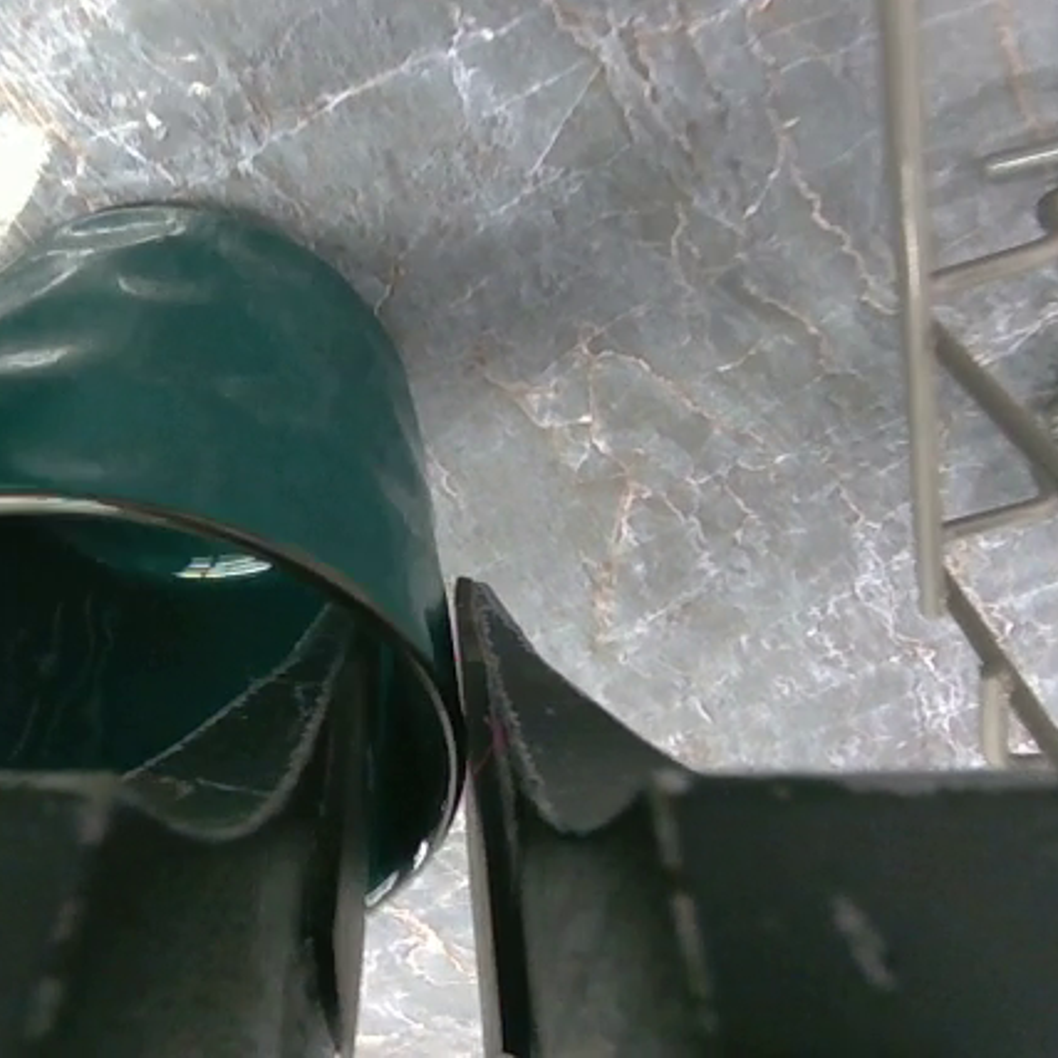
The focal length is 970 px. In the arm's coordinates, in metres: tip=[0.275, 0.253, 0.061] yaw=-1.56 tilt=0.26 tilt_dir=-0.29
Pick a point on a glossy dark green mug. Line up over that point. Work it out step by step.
Glossy dark green mug: at (139, 474)
Where the gripper would land: (416, 600)
Offset right in the image ≈ -0.028 m
Offset up in the image ≈ 0.048 m
Image right, in the arm's axes = (cos(yaw), sin(yaw)) = (cos(-1.56), sin(-1.56)) = (0.011, -1.000)
Image up, in the arm's axes = (-sin(yaw), cos(yaw)) = (1.000, 0.011)
Move = offset right × image right + offset up × image up = -0.028 × (0.011, -1.000) + 0.048 × (1.000, 0.011) = (0.048, 0.029) m
Goal = tip + move = (0.275, 0.253) + (0.048, 0.029) = (0.323, 0.282) m
Length of the move = √(0.048² + 0.029²) = 0.056 m
Lined up already (within 0.02 m)? 0.056 ≥ 0.02, so no
